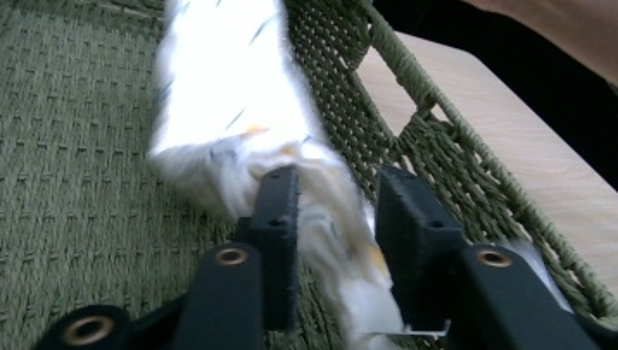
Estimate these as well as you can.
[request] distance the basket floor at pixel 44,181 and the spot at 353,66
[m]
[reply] I get 0.227m.
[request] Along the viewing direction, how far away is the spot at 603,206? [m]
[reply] It's about 0.501m away.
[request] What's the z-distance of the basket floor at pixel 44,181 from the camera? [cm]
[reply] Approximately 21.4cm.
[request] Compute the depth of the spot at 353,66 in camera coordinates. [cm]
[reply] I'd say 30.1cm.
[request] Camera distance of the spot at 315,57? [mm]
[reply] I'd estimate 362mm.
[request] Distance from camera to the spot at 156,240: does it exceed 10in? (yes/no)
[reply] No
